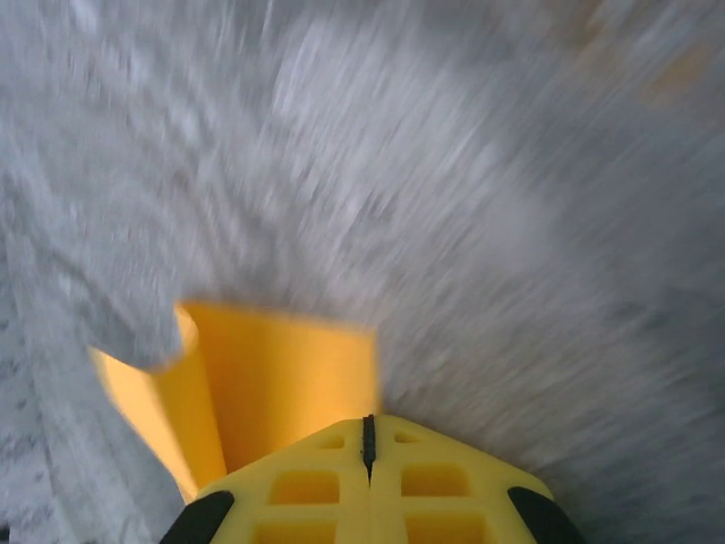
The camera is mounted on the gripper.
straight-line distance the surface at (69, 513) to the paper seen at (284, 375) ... 0.63 metres
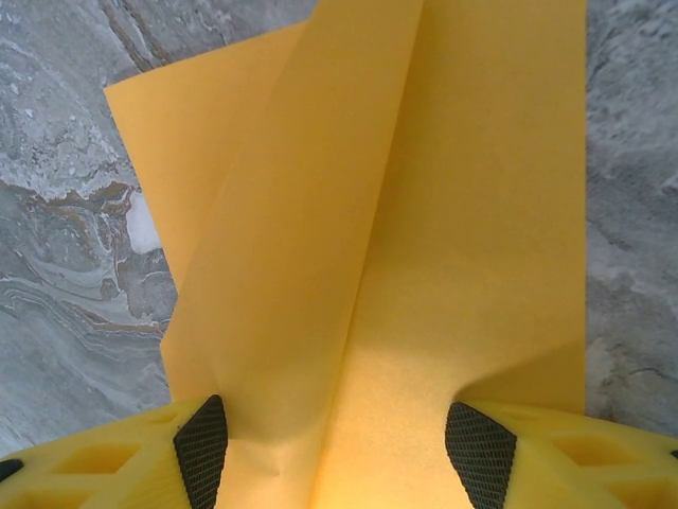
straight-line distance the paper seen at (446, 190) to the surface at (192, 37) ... 0.06 metres
